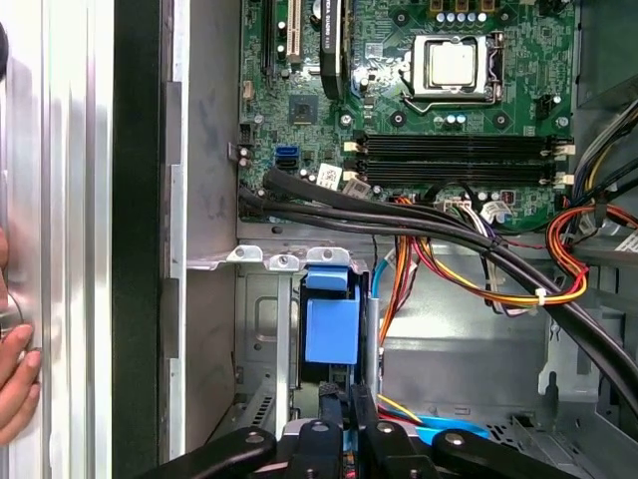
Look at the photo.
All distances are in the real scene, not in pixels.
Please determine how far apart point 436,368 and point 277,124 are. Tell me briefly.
About 23 cm apart.
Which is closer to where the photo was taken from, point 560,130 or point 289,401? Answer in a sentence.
Point 289,401 is closer to the camera.
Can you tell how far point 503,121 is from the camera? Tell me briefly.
Around 29 cm.
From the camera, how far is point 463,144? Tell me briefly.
Estimated at 29 cm.
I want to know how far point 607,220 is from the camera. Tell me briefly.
Maybe 27 cm.
